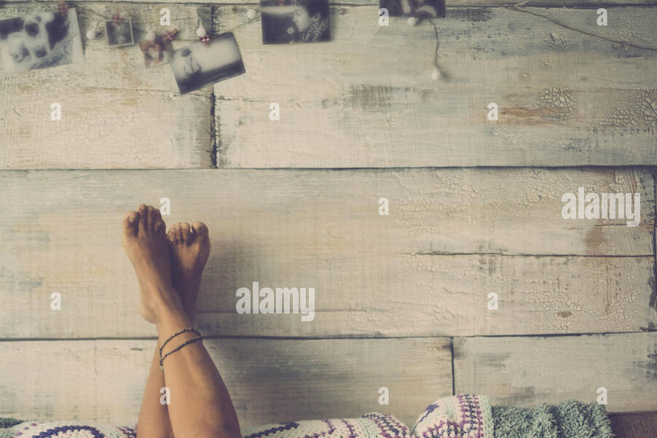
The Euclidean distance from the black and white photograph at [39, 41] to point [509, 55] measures 0.89 meters.
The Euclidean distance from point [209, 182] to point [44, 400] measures 0.50 meters.
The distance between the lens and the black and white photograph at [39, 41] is 1.46 meters.
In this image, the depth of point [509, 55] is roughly 1.49 meters.
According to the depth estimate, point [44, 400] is 1.43 meters from the camera.
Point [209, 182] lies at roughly 1.46 meters from the camera.
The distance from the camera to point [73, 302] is 1.44 meters.
